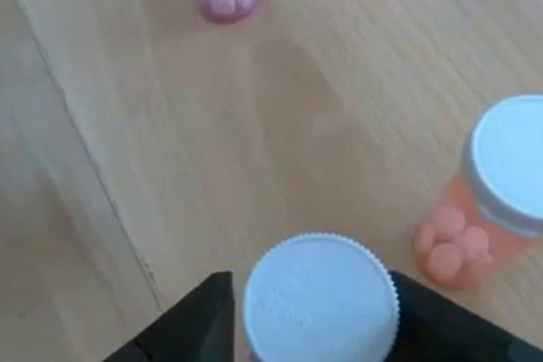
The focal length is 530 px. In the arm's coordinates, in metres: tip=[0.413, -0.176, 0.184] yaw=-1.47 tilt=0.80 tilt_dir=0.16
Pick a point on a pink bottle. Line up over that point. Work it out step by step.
Pink bottle: pixel (320, 313)
Spot straight below the gripper: (313, 290)
Offset right in the image ≈ 0.000 m
Offset up in the image ≈ -0.010 m
Image right, in the arm's axes = (cos(yaw), sin(yaw)) = (cos(-1.47), sin(-1.47)) = (0.101, -0.995)
Image up, in the arm's axes = (-sin(yaw), cos(yaw)) = (0.995, 0.101)
Move = offset right · image right + offset up · image up = 0.000 · (0.101, -0.995) + (-0.010) · (0.995, 0.101) = (-0.010, -0.001) m
New position = tip + move = (0.413, -0.176) + (-0.010, -0.001) = (0.403, -0.177) m
Distance to move = √((-0.010)² + (-0.001)²) = 0.010 m
Already lined up (within 0.02 m)? 0.010 < 0.02, so yes
